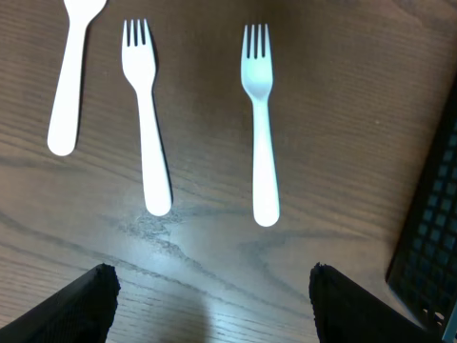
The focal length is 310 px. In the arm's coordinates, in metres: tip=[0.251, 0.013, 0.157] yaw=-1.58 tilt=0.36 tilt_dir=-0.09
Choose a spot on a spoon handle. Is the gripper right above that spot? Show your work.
Spoon handle: pixel (70, 76)
Going straight down, the gripper lands at: (204, 191)
Offset right in the picture ~ -0.108 m
Offset up in the picture ~ 0.093 m
Picture right, in the arm's axes = (cos(yaw), sin(yaw)) = (cos(-1.58), sin(-1.58)) = (-0.009, -1.000)
Picture up, in the arm's axes = (-sin(yaw), cos(yaw)) = (1.000, -0.009)
Move = offset right * picture right + offset up * picture up = -0.108 * (-0.009, -1.000) + 0.093 * (1.000, -0.009) = (0.094, 0.107) m
New position = tip + move = (0.251, 0.013) + (0.094, 0.107) = (0.345, 0.120) m
Length of the move = sqrt(0.094**2 + 0.107**2) = 0.142 m
Lined up (within 0.02 m)? 0.142 >= 0.02, so no
